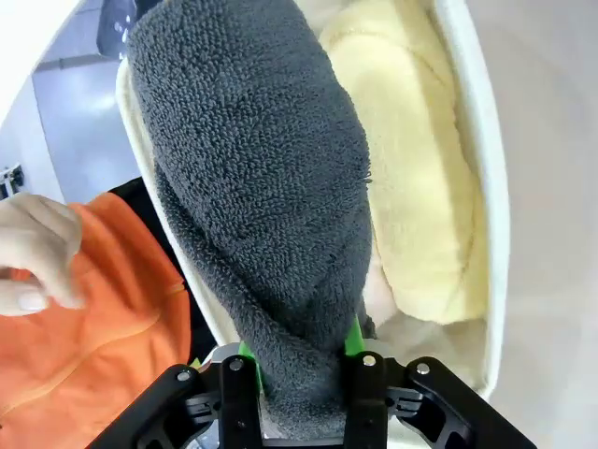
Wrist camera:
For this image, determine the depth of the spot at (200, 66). about 76 millimeters
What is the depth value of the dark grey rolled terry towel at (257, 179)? about 90 millimeters
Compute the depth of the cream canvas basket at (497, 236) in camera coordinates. about 138 millimeters
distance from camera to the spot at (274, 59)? about 83 millimeters
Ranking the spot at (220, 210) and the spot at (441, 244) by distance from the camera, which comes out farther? the spot at (441, 244)
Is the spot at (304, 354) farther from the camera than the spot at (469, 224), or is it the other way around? the spot at (469, 224)
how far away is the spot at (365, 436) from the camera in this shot about 72 millimeters
